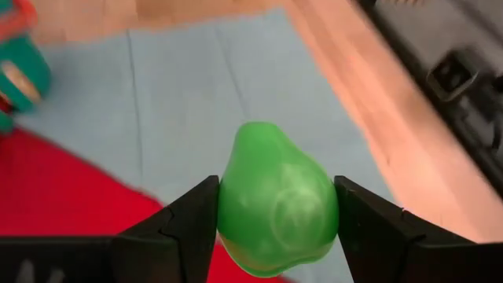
1. At what distance from the camera does the pear @ <278, 208> appear?
Options: 0.046 meters | 0.084 meters
0.084 meters
